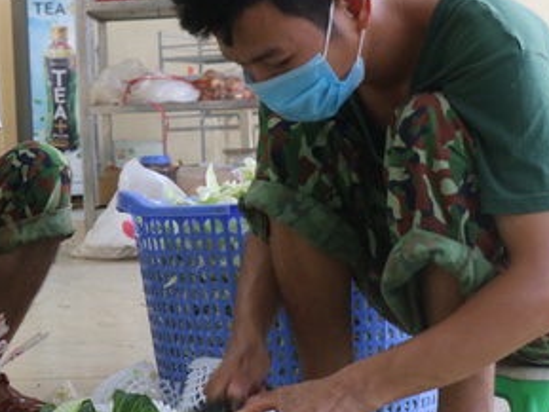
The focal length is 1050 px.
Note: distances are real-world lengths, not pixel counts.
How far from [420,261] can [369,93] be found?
13.3 inches

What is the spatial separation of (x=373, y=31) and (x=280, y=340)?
66 cm

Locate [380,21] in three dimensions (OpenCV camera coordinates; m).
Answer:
(0.14, -0.25, 1.45)

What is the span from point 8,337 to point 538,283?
4.01ft

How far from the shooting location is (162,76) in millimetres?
5657

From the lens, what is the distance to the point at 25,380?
242 cm

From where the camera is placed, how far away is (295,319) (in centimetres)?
168

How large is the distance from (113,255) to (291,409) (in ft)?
14.0

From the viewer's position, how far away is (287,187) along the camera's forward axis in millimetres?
1627

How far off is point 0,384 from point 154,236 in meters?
0.41

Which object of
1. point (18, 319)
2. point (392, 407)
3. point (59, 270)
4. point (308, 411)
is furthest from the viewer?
point (59, 270)

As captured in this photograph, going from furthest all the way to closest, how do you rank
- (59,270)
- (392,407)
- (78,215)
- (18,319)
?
1. (78,215)
2. (59,270)
3. (18,319)
4. (392,407)

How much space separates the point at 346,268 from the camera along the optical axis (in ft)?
5.40

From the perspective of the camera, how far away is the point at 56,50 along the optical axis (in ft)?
38.0

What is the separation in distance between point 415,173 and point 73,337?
6.21 feet

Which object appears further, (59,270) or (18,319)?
(59,270)

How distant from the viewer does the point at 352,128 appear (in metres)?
1.61

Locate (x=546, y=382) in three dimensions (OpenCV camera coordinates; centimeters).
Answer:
(38, 25, 156)

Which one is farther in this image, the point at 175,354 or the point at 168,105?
the point at 168,105

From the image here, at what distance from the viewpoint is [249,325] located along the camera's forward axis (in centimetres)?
160

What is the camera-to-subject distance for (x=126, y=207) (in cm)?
209

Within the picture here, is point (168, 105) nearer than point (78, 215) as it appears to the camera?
Yes

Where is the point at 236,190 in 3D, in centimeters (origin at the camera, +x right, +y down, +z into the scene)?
(-9, -4, 250)
